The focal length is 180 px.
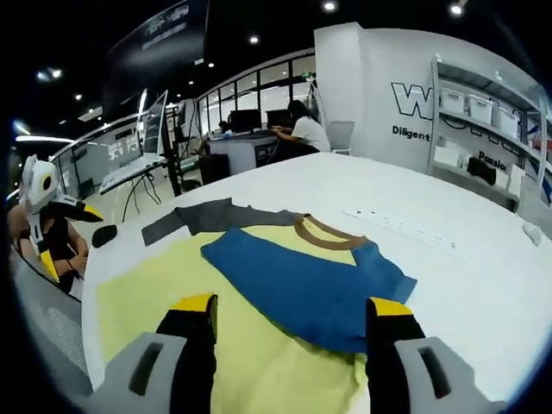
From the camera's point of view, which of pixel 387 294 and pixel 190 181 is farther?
pixel 190 181

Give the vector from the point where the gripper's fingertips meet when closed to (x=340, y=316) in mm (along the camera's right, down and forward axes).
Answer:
(48, 55, 44)

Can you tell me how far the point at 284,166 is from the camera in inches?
29.16

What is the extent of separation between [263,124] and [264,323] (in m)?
4.04

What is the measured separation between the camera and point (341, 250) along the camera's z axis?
26.9cm

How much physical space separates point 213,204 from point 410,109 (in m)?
2.49

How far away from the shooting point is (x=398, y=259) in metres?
0.25

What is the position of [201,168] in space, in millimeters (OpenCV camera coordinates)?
(-1270, -711, 2442)

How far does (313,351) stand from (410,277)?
169mm

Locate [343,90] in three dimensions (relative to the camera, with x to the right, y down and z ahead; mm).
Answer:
(734, -1606, 1845)

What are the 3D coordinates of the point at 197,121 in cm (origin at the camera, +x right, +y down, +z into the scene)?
(-291.0, -312.8, 487.8)

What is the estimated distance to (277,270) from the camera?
240mm

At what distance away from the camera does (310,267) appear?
241 mm

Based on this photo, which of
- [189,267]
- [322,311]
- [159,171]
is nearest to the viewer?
[322,311]

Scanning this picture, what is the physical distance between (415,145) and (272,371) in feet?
8.39

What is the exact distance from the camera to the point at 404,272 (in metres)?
0.22

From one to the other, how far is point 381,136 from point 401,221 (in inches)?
88.65

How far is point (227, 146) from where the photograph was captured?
2234mm

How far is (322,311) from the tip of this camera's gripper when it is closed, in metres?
0.08

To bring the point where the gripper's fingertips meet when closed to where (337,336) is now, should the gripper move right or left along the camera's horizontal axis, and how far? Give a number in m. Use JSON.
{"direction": "right", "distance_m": 0.041}

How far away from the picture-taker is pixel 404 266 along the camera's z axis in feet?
0.76

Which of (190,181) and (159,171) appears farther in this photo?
(159,171)

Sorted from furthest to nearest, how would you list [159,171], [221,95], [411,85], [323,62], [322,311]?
[221,95] > [159,171] > [323,62] > [411,85] > [322,311]

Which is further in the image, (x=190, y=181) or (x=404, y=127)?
(x=190, y=181)

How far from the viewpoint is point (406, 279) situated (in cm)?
20.1

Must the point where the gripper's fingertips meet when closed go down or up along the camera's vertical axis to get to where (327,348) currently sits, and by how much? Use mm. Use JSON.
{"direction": "down", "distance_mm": 72}

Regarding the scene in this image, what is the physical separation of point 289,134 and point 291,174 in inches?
61.59
